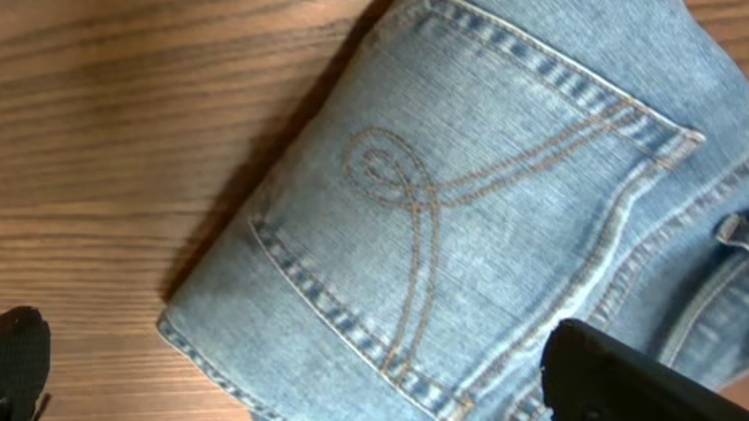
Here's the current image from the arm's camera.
Q: What distance along the pointing axis separates the jaws from the pocket?
A: 8.7 centimetres
Q: Operator question: is the denim at (530, 178) to the gripper's left in this view? (yes/no)
A: no
Q: sideways move needed to align with the pocket?
A: right: 5.2 centimetres
Q: Teleop check — nudging the hand 19 centimetres forward, would it still be short of the denim at (530, 178)? (yes/no)
A: no
